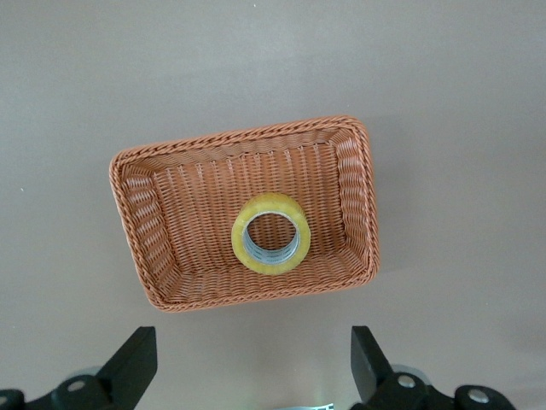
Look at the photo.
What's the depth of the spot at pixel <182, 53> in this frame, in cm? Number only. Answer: 44.8
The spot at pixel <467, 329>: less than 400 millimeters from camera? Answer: No.
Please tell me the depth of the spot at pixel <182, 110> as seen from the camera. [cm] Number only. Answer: 46.9
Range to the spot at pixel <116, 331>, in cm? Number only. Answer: 56.5
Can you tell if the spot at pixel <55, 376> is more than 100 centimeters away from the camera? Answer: No.
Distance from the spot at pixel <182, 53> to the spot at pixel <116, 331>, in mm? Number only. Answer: 463
